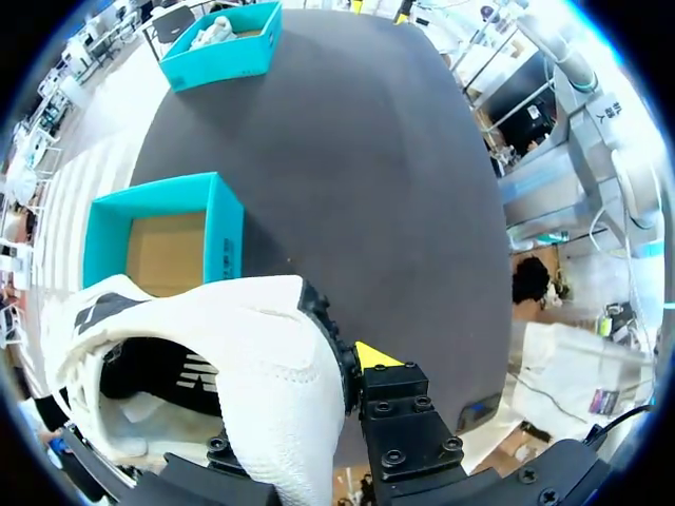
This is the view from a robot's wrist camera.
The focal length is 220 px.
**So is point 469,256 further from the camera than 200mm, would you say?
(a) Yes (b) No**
(a)

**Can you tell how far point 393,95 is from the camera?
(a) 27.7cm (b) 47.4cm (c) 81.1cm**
(b)

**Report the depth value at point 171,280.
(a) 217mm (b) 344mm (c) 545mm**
(b)

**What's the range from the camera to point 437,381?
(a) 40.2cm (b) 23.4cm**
(a)

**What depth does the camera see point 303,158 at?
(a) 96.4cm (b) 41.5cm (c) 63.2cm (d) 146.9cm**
(b)

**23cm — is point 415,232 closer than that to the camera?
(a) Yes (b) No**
(b)

